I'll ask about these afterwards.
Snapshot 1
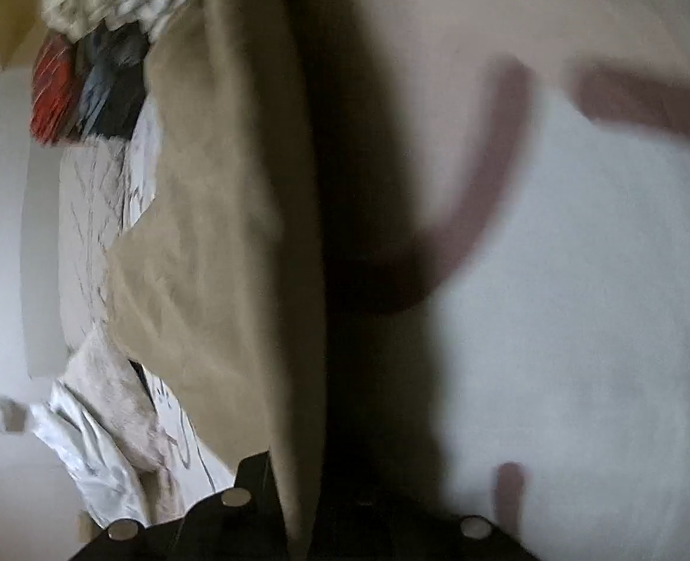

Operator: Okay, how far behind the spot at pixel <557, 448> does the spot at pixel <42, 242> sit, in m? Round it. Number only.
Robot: 0.89
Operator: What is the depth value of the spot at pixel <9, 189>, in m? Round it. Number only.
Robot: 0.87
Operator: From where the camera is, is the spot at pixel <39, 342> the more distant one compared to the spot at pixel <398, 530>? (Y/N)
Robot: Y
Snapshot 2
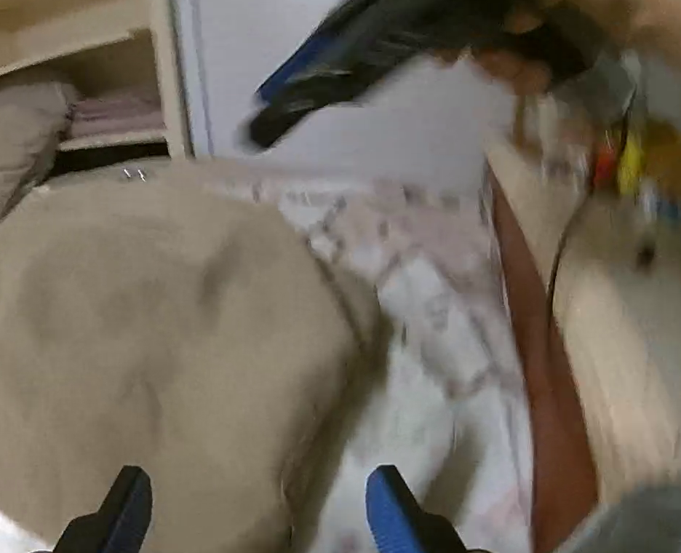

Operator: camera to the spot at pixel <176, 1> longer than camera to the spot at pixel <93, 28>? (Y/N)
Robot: N
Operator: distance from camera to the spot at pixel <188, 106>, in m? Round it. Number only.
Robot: 0.85
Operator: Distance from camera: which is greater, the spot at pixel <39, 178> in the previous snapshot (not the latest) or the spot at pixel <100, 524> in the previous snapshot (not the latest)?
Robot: spot at pixel <39, 178> in the previous snapshot (not the latest)
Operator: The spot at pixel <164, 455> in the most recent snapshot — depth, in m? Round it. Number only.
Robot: 0.16
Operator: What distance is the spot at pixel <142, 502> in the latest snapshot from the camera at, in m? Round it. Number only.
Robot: 0.09
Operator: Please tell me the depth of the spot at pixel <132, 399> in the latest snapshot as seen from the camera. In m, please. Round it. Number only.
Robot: 0.18
